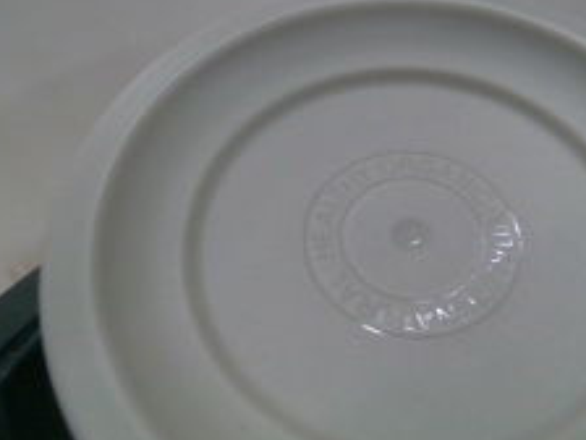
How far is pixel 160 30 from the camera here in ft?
0.403

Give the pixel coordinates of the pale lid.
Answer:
(417, 260)

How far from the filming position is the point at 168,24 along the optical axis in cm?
12.3

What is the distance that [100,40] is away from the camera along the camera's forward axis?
11.8 cm

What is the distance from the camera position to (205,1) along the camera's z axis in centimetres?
12.4

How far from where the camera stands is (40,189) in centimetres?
13.2

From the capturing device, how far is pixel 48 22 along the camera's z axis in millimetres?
110

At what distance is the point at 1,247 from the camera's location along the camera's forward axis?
0.136 meters

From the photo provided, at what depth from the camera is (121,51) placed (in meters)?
0.121
